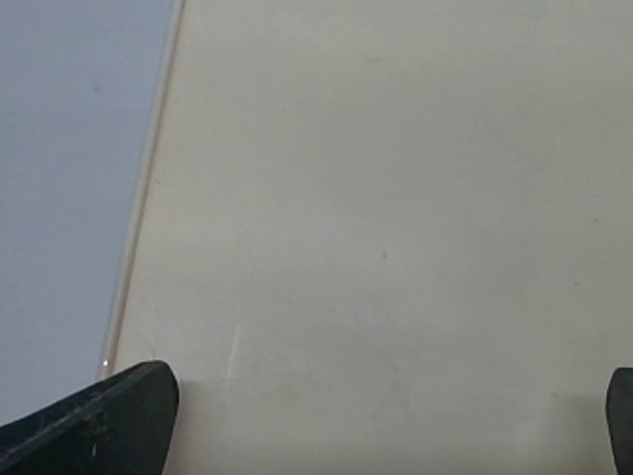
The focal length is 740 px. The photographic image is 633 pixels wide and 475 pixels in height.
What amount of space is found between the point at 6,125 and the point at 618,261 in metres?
0.37

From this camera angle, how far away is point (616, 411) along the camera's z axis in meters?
0.14

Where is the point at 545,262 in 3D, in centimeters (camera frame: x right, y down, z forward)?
(5.4, 0.6, 16.9)

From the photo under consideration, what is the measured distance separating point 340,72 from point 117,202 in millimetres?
267

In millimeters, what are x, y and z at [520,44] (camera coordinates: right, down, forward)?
(52, -49, 186)

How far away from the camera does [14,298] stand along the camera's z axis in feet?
1.36

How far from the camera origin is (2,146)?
440 millimetres

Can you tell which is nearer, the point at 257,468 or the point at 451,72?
the point at 257,468

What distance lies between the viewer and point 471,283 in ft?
0.55

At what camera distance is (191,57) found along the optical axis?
18.9cm

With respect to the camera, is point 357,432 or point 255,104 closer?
point 357,432

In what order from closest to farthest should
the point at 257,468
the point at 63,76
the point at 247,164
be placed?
the point at 257,468 < the point at 247,164 < the point at 63,76

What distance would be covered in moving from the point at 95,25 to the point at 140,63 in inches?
1.43

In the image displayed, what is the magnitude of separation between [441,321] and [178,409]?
0.06 metres

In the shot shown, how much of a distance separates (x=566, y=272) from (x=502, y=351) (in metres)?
0.03

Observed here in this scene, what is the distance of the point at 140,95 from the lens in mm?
446

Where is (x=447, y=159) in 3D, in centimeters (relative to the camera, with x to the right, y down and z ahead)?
(3.2, -1.9, 17.8)

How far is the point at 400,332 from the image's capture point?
0.544ft

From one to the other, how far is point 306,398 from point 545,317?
0.06 metres

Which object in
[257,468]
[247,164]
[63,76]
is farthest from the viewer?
[63,76]

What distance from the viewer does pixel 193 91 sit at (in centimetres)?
18.6

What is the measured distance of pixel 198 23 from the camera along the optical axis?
0.19 m

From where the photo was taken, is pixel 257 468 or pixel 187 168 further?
pixel 187 168
